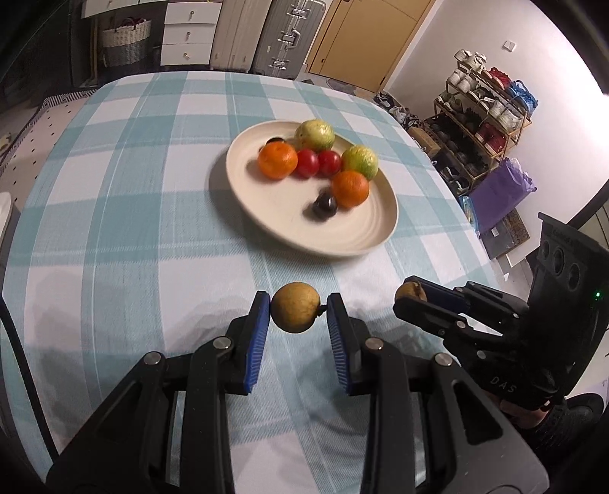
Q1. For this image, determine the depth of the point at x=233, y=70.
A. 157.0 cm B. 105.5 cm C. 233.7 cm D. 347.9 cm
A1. A

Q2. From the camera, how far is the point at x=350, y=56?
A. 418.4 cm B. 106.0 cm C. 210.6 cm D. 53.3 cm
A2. C

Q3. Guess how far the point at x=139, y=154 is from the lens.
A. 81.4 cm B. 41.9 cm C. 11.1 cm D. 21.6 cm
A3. D

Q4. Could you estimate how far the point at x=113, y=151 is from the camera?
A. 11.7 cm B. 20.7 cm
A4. B

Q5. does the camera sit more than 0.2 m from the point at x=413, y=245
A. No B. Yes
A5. B

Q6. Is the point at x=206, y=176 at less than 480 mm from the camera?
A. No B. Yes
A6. B

